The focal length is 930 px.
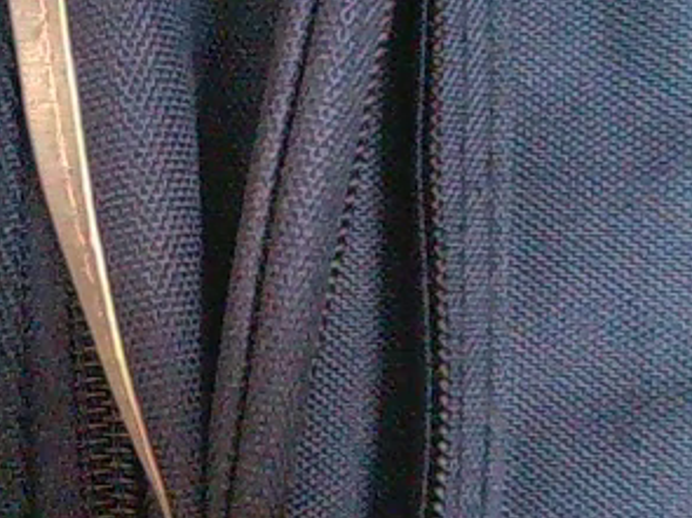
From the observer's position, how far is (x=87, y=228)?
0.261 feet

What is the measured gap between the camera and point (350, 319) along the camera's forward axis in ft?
0.314

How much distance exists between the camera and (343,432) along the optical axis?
9.5 centimetres

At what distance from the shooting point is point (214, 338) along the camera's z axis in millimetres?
84

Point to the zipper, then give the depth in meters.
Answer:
(435, 172), 0.095 meters

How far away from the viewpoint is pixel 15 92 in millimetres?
90

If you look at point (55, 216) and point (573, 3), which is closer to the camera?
point (55, 216)

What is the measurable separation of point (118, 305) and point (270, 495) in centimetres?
2.1

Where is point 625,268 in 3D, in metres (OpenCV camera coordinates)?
(0.029, 0.001, 0.103)

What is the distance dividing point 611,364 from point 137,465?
0.050m

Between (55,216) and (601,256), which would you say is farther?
(601,256)

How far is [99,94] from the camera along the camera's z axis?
0.262 feet

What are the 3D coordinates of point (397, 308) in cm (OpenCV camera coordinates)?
(0.5, 0.5, 9.6)

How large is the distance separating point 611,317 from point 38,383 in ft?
0.196

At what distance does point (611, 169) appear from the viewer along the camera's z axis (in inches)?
4.07

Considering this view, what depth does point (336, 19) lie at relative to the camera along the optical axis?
0.082 m

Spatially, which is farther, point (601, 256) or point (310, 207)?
point (601, 256)
